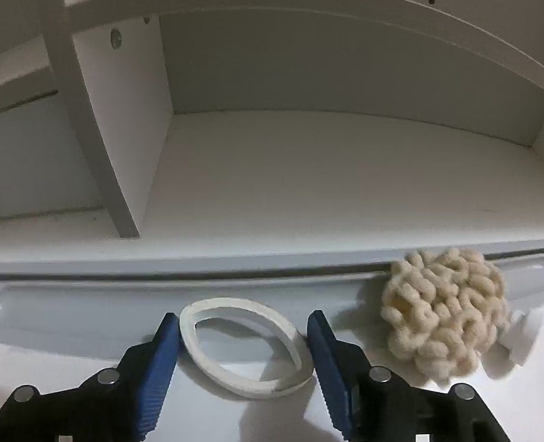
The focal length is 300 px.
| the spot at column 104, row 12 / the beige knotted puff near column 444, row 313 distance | 0.172m. |
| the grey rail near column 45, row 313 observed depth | 0.122m. |
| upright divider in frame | YES. |
